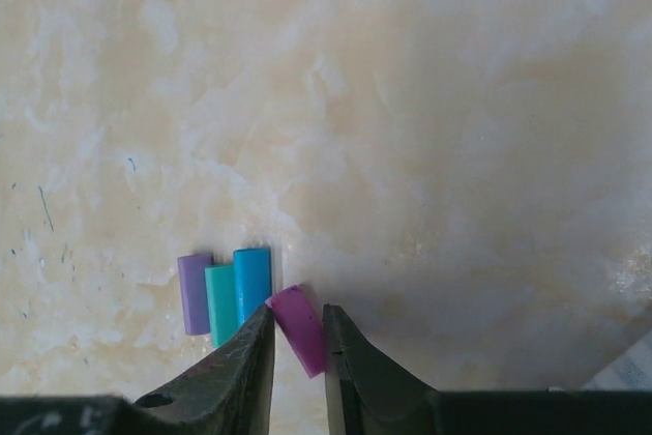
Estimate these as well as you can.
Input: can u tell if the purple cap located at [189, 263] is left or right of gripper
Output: Left
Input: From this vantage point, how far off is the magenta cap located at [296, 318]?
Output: 15.1 cm
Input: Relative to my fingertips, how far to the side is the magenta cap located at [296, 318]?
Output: Left by 0.2 cm
